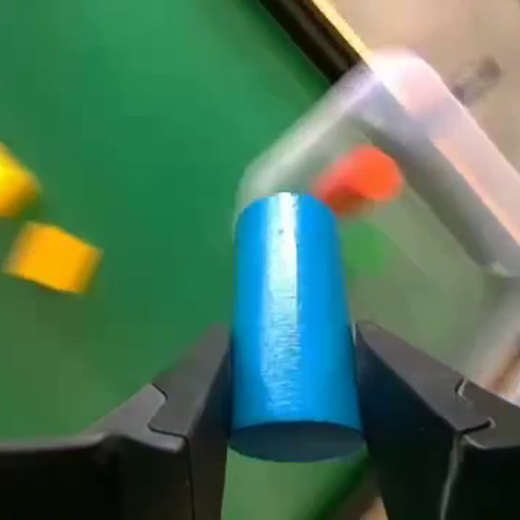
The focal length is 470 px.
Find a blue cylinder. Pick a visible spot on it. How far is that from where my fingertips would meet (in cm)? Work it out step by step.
Where the fingertips would meet: pixel (300, 343), depth ≈ 10.9 cm
Blue cylinder: pixel (291, 325), depth ≈ 9.4 cm
Forward = object depth − fingertip depth = 9.4 − 10.9 = -1.5 cm
Right of the fingertips ≈ -0.3 cm
Down from the fingertips ≈ -0.6 cm
Distance = √(forward² + right² + down²) = √((-1.5)² + (-0.3)² + (-0.6)²) = 1.6 cm
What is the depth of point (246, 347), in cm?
9.6
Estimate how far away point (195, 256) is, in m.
0.309
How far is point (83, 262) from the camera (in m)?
0.289
